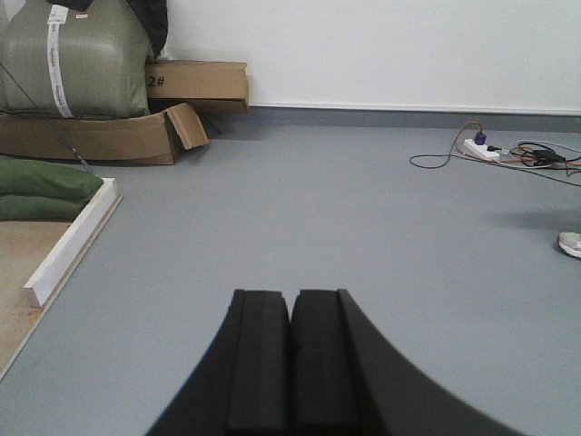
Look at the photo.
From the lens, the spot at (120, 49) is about 197 centimeters away.
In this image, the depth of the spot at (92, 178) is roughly 174 centimeters.
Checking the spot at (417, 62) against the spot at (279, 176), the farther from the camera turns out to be the spot at (417, 62).
